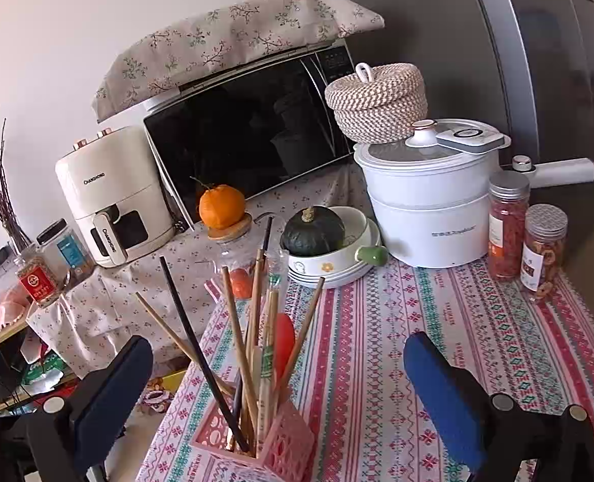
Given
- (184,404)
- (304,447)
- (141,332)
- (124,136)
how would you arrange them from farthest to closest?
(141,332)
(124,136)
(184,404)
(304,447)

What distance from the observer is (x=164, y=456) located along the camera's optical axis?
0.305m

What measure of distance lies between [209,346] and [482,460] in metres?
0.469

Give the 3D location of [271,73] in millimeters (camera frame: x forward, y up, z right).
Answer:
(552, 330, -47)

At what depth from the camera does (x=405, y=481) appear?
215mm

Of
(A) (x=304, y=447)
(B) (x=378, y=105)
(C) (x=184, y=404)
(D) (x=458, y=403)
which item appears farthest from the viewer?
(B) (x=378, y=105)

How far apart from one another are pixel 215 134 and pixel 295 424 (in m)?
0.512

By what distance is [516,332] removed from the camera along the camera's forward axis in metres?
0.304

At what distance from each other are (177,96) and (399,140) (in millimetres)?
404

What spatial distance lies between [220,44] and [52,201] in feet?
2.289

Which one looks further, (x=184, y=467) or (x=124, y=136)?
(x=124, y=136)

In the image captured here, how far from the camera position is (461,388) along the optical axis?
7.5cm

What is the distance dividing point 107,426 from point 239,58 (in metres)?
0.600

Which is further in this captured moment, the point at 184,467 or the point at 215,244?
the point at 215,244

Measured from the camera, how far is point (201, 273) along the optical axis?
68.8 centimetres

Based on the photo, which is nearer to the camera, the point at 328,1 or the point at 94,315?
the point at 328,1

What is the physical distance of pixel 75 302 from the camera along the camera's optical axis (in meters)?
0.599

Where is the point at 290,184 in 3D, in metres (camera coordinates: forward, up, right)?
(0.701, 0.129, -0.014)

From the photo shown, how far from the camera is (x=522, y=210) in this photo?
0.313 metres

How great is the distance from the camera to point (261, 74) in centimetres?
54.7

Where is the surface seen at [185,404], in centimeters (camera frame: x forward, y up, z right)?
(37.6, -23.0, -15.5)

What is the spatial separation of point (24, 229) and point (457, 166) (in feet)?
3.708

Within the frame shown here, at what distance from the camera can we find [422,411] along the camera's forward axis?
276mm
